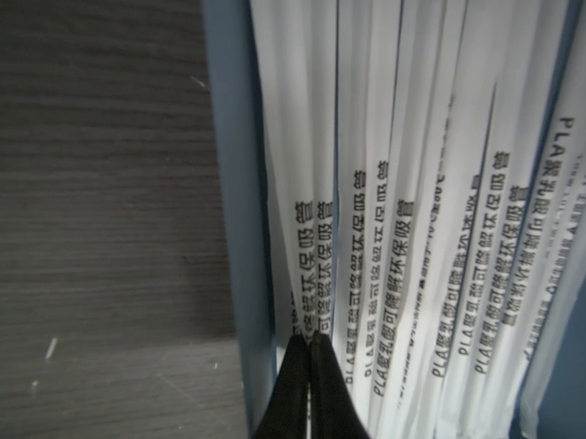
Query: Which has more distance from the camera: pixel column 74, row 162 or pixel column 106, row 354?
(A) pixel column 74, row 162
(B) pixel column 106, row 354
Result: B
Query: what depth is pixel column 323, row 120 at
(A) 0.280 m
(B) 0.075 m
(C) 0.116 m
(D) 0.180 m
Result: B
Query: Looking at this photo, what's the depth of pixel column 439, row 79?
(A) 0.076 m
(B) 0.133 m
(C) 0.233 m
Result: A
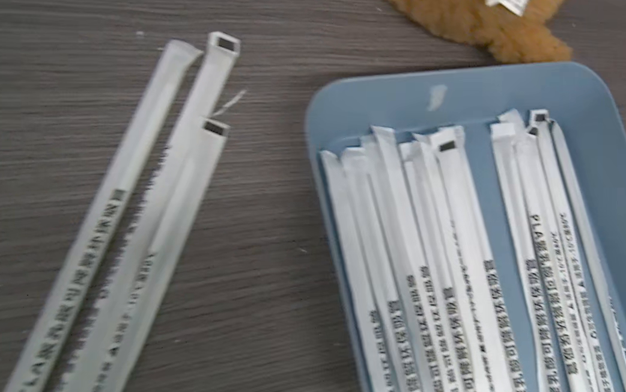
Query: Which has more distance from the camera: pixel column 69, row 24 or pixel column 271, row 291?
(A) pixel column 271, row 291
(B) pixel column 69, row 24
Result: B
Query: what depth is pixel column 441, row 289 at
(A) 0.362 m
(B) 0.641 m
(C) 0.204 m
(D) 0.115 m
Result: C
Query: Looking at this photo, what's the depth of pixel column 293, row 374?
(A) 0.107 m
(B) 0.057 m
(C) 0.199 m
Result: C
